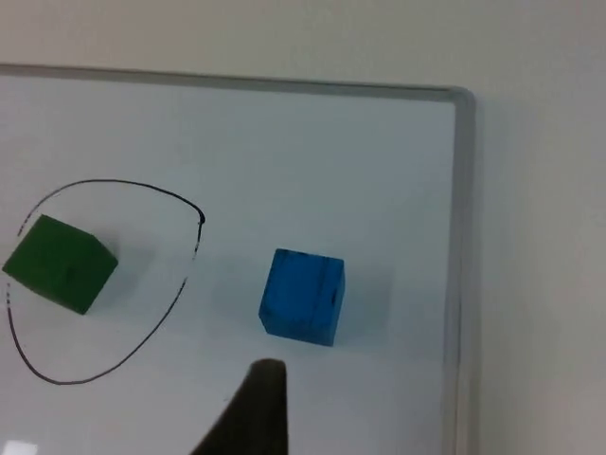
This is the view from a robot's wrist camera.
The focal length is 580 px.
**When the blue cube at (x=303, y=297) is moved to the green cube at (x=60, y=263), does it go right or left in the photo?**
left

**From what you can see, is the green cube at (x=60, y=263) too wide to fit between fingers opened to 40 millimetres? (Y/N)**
Y

